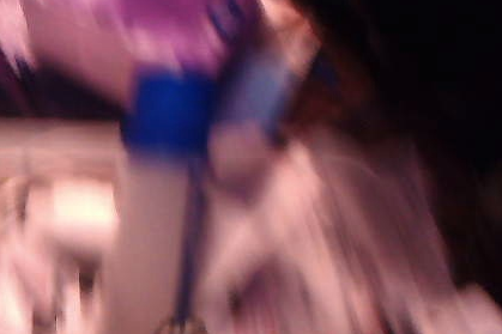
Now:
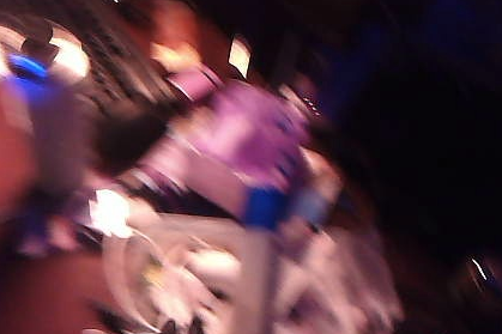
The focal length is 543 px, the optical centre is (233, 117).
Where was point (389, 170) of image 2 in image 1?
[393, 17]
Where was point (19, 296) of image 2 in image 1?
out of view
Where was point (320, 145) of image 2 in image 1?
out of view
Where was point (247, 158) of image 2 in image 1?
[150, 4]
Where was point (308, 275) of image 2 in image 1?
[270, 237]
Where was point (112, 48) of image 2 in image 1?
out of view
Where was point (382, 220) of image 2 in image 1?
[382, 101]
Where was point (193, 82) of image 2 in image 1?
out of view
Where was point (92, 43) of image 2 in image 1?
out of view
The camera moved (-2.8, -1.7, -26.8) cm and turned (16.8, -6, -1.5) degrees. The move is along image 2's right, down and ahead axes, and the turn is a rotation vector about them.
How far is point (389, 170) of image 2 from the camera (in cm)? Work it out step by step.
Match in image 1: (393, 17)
Lens distortion: small
Without the rotation = (393, 17) rotated by (-16.8, 6, 1.5) degrees = (456, 182)
Disparity in x = 456 - 389 = 67 px
Pixels from centre = 456 - 233 = 223 px
Depth = (focal length · move right - pixels from centre · move ahead) / disparity = (543 · (-2.8) - 223 · (-26.8)) / 67 = (-1520.4 - (-5976.4)) / 67 = 4456 / 67 = 66.5 cm
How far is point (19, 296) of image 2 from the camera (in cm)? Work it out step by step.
Match in image 1: out of view, so can't triangulate
Estimated depth ≈ 53.1 cm
